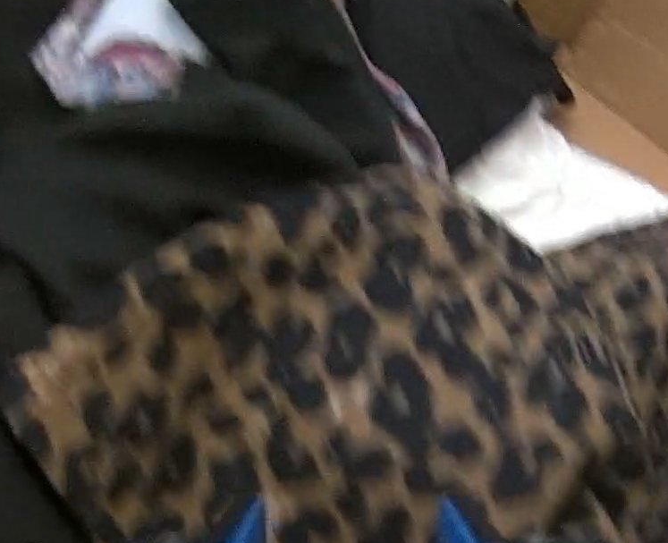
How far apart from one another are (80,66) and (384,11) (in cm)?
21.0

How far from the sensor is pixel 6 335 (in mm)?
204

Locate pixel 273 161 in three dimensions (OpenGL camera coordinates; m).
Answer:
(-0.025, 0.046, -0.277)

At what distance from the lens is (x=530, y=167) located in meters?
0.514

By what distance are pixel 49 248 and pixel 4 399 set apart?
5.7cm

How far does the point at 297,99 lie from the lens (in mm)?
328

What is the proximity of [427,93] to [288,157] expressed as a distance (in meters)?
0.185

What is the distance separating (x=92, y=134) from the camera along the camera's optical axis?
0.247 m

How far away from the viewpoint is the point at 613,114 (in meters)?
0.729

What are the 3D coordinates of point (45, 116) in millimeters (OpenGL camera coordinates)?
(-137, 76, -293)

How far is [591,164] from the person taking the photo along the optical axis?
56.0 cm

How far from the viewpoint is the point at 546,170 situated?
1.714 feet

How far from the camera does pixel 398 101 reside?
398mm

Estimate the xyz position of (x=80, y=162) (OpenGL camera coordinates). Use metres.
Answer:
(-0.099, 0.044, -0.246)

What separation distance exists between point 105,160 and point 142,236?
36mm

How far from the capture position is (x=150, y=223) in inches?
9.85

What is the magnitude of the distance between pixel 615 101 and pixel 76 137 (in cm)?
67.6
